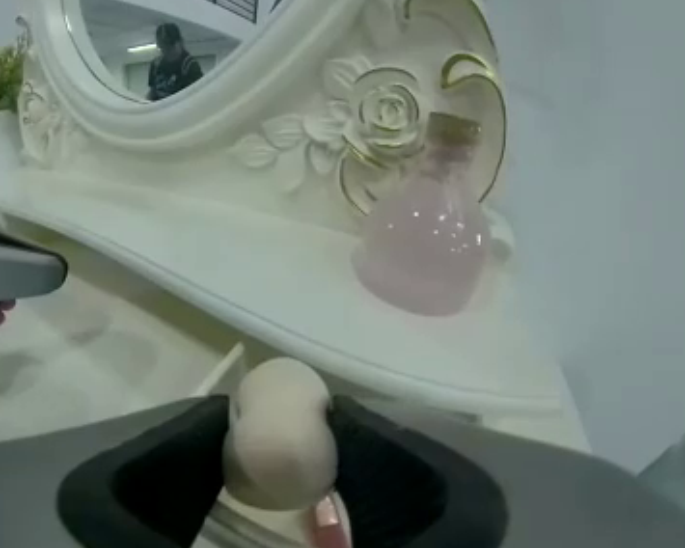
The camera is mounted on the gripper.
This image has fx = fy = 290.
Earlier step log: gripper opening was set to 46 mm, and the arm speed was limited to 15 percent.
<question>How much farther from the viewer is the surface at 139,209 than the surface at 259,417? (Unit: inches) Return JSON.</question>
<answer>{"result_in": 5.3}</answer>
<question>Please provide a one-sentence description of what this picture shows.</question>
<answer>The picture shows a gripper holding a small beige object in front of an ornate white vanity with a carved frame, a mirror, and a bottle on its shelf.</answer>
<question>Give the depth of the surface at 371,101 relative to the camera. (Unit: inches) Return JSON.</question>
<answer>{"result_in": 7.0}</answer>
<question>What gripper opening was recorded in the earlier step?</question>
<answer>The recorded gripper opening was 46 mm.</answer>
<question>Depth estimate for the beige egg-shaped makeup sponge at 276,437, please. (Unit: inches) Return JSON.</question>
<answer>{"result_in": 3.3}</answer>
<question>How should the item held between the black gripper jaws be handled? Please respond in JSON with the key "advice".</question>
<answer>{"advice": "Hold it with gentle, even pressure, as it appears soft and could be deformed by excessive force."}</answer>
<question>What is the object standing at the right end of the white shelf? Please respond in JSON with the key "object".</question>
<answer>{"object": "a rounded pink bottle with a narrow neck and a brownish stopper"}</answer>
